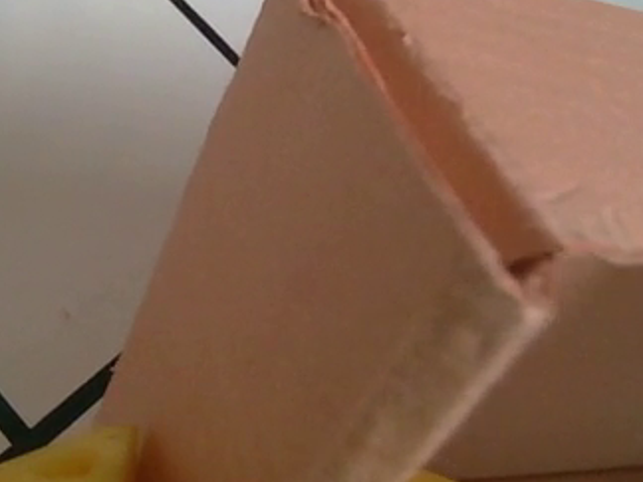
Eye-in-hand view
Query: the surface at <163, 137> or the box at <556, 98> nearer to camera
Result: the box at <556, 98>
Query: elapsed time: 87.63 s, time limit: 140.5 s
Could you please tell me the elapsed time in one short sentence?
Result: The elapsed time is 87.63 s.
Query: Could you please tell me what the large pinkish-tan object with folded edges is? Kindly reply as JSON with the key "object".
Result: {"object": "cardboard box"}
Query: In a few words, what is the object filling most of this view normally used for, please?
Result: Storing or packaging items
Query: Can you estimate how far the box at <556, 98> is from the surface at <167, 106>, in inches?
Result: 5.1 inches
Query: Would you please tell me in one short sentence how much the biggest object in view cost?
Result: I can't tell its price from the photo.
Query: Tell me which of the surface at <48, 187> and the surface at <189, 356> is more distant from the lens.
Result: the surface at <48, 187>
Query: Can you tell how far the surface at <108, 318> is from the camera, in inches?
Result: 5.7 inches
